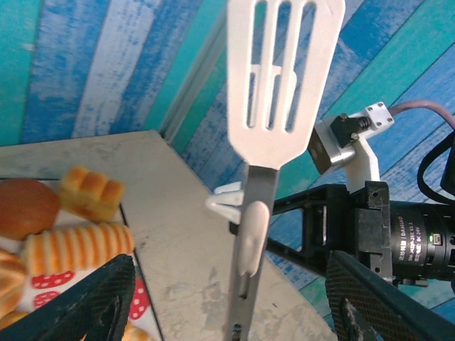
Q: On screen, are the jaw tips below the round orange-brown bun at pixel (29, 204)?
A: Yes.
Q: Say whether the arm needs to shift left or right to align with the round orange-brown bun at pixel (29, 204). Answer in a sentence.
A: It's left for the round orange-brown bun at pixel (29, 204).
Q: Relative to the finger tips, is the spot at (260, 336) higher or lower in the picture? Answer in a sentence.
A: In the picture, the spot at (260, 336) appears lower than the finger tips.
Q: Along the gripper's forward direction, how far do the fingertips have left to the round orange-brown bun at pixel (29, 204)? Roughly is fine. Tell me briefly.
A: Around 25 cm forward.
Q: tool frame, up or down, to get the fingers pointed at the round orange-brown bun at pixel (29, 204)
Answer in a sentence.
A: To aim directly at the round orange-brown bun at pixel (29, 204), the end effector must shift, in its own frame, down.
